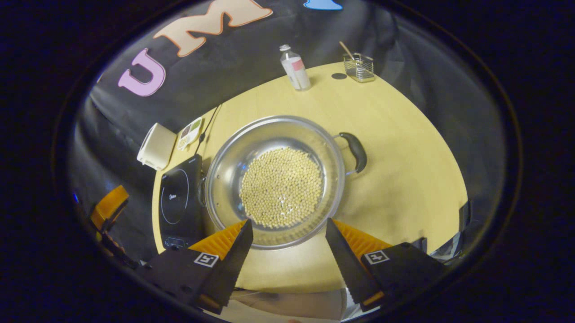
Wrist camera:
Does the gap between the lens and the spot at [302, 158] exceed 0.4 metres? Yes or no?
No
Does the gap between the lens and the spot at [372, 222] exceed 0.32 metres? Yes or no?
No
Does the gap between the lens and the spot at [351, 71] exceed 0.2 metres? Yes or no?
Yes
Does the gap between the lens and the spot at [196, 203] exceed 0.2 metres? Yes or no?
Yes
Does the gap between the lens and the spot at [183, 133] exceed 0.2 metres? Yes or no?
Yes
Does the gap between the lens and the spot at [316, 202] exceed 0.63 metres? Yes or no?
No
